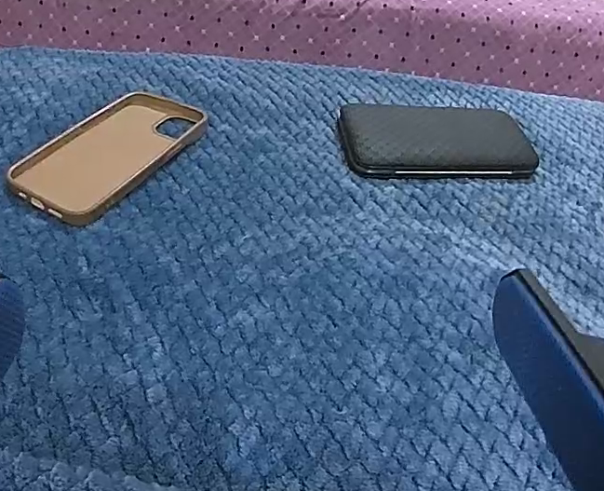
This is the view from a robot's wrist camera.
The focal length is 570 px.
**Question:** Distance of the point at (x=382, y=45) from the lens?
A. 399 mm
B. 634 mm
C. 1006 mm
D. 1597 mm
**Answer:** C.

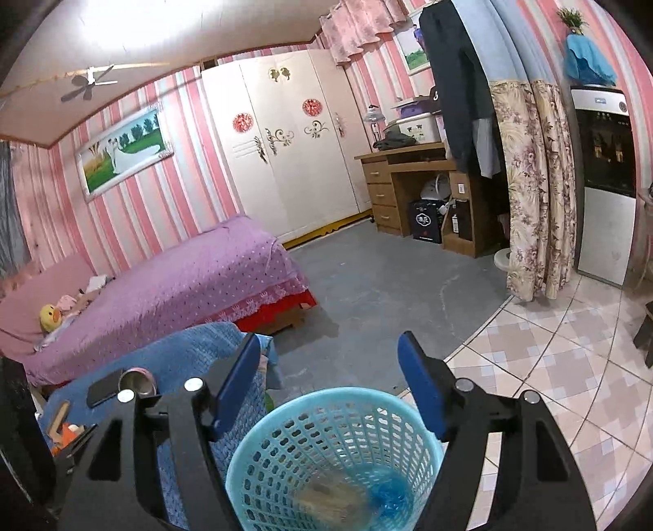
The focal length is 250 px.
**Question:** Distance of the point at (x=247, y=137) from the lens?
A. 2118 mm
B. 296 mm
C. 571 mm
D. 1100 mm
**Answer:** A.

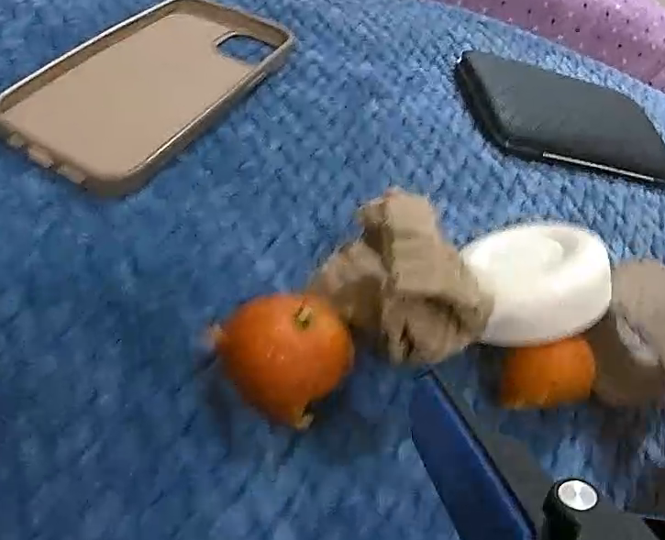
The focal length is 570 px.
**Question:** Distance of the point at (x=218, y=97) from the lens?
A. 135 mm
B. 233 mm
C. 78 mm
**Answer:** B.

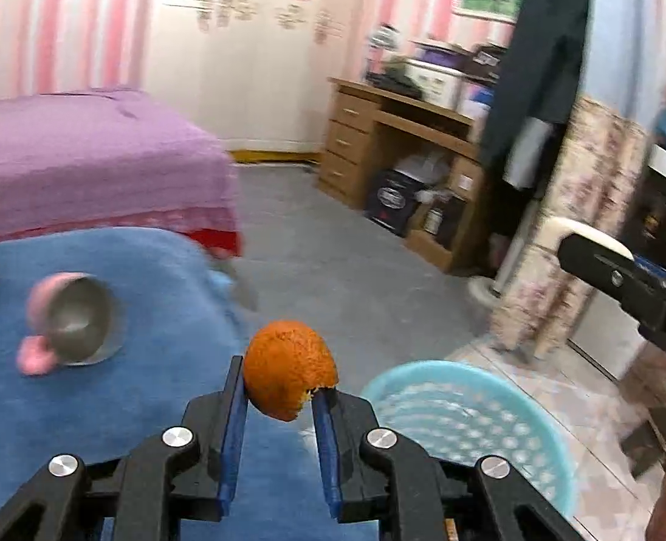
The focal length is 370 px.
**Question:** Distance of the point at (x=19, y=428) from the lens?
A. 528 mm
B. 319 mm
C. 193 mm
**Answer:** C.

